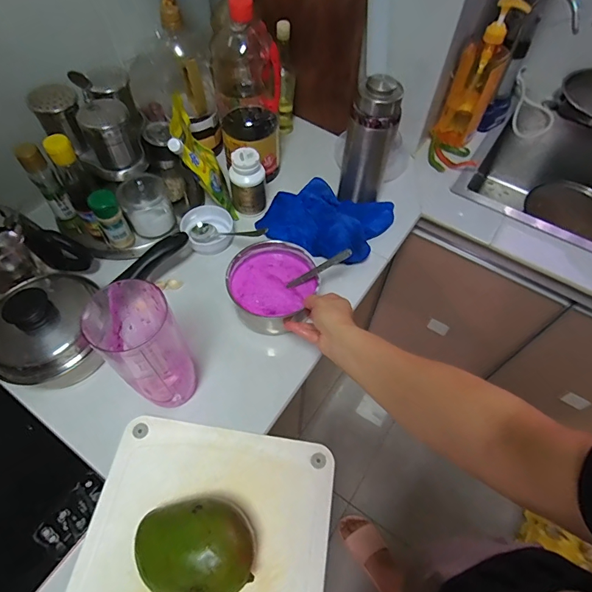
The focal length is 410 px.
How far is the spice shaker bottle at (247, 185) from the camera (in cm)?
72.4
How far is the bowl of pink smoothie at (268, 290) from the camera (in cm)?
64.2
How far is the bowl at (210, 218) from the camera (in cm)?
72.5
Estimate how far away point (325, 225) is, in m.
0.73
